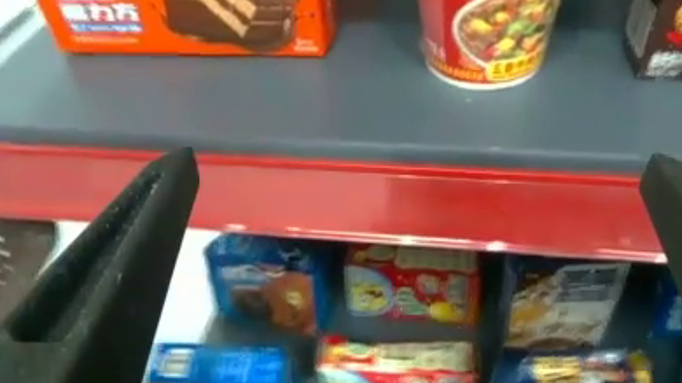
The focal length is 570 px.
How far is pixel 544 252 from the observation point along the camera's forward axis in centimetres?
27.4

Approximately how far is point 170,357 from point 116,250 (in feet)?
1.763

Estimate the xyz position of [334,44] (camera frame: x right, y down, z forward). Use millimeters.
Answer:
(-4, -93, 364)

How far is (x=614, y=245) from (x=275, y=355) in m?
0.396

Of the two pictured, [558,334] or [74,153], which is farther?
[558,334]

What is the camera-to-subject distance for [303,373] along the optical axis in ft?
2.177

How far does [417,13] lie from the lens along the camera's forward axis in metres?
0.385

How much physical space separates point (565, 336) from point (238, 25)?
502 millimetres

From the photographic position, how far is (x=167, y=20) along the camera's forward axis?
351 mm

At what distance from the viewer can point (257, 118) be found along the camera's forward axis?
309mm

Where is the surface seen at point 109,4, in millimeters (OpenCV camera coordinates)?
(-138, -112, 352)

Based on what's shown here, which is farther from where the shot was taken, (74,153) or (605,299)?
(605,299)

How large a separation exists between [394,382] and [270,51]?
1.224ft

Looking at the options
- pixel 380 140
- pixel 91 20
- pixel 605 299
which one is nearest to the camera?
pixel 380 140

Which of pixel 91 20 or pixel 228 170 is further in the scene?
pixel 91 20

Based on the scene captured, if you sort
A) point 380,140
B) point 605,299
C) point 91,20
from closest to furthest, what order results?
1. point 380,140
2. point 91,20
3. point 605,299

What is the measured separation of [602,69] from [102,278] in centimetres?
30.6

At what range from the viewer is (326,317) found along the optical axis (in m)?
0.709

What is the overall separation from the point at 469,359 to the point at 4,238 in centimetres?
41.8

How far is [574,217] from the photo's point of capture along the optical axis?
0.265 meters

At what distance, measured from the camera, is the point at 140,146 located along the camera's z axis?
313 mm

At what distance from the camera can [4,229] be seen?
35.2cm

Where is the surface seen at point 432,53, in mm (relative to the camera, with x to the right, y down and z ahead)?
(51, -77, 317)
